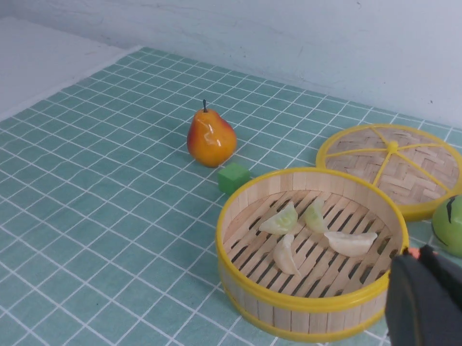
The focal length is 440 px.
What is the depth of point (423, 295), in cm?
9.1
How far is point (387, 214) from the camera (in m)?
0.543
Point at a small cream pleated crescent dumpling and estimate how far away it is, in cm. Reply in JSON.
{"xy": [352, 245], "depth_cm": 51.4}
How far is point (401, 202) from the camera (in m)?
0.606
